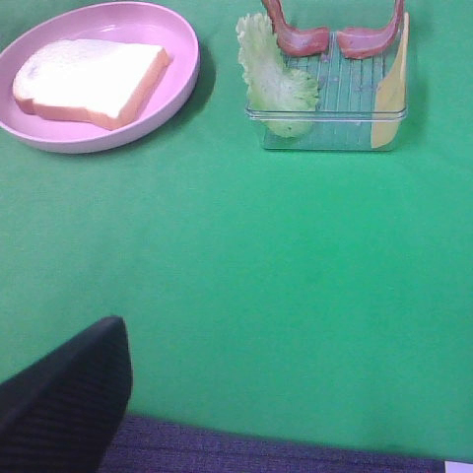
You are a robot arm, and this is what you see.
Should the TCP slide left or right to align with the bread slice?
A: left
B: right
Answer:
A: left
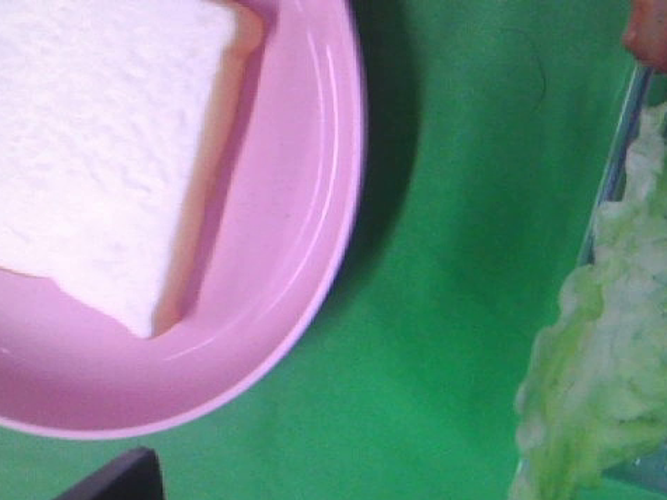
Should the TCP slide left or right to align with the bread slice?
A: right
B: left
Answer:
B: left
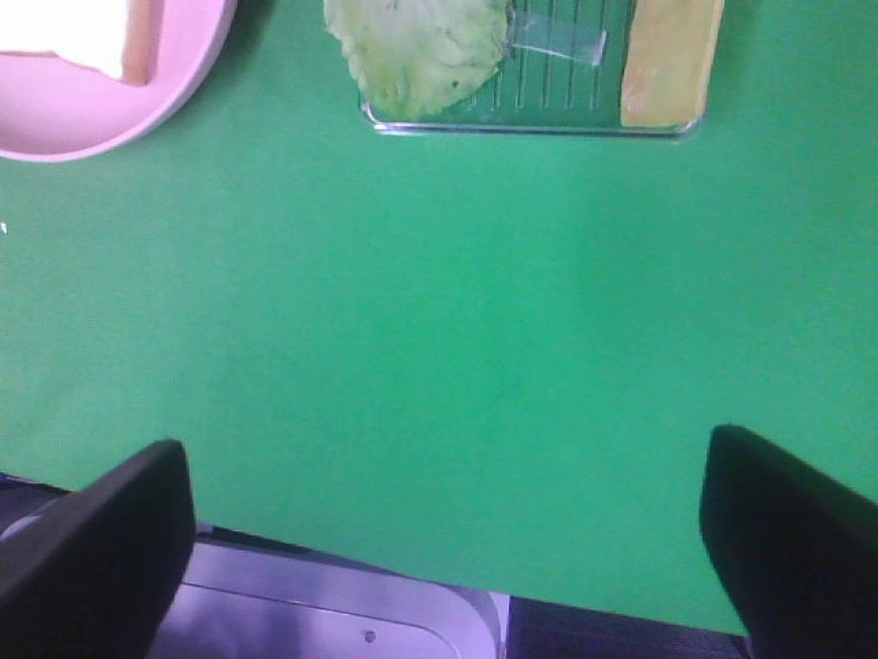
Should the TCP slide left or right to align with the bread slice @ (104, 35)?
A: left
B: right
Answer:
A: left
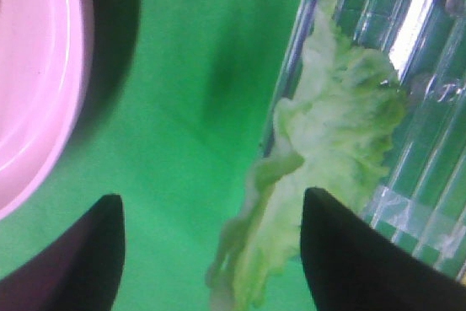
Should the TCP slide left or right to align with the lettuce?
A: right
B: left
Answer:
A: right
